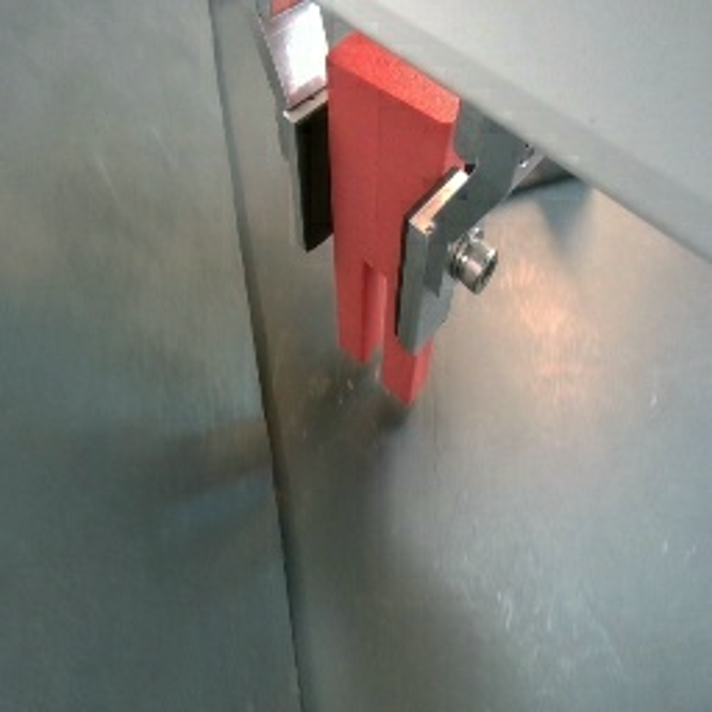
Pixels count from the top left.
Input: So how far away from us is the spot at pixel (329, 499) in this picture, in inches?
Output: 7.1 in.
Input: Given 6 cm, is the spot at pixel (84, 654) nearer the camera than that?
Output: No.
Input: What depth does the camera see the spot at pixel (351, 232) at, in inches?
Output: 6.1 in.
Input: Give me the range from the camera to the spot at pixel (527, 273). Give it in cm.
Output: 23.4 cm.
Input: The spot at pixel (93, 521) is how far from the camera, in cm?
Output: 11.9 cm.
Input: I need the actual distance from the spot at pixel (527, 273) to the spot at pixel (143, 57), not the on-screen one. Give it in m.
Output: 0.245 m.
